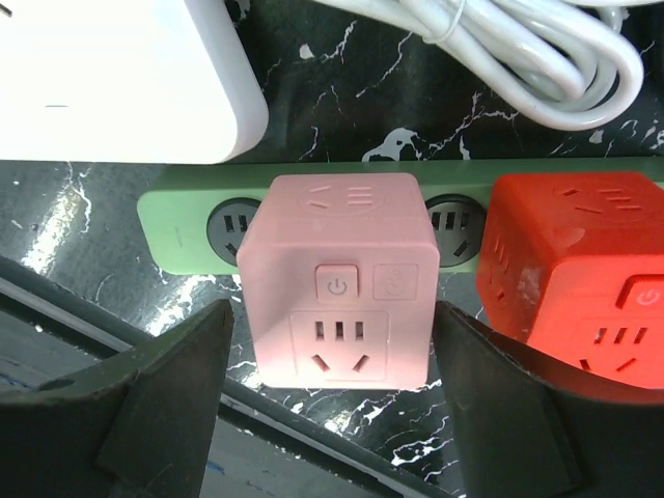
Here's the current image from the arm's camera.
Query: Width of the pink cube plug located at (337, 279) greater than 9 centimeters? (yes/no)
Result: No
Query: Taking depth into account, what's the distance between the pink cube plug located at (337, 279) and the green power strip located at (187, 233)? Reply in plain English.
Result: roughly 9.4 centimeters
Query: How far into the scene is the pink cube plug located at (337, 279), counting from the camera? Reply in plain English.
Result: The pink cube plug located at (337, 279) sits about 12.2 centimeters away.
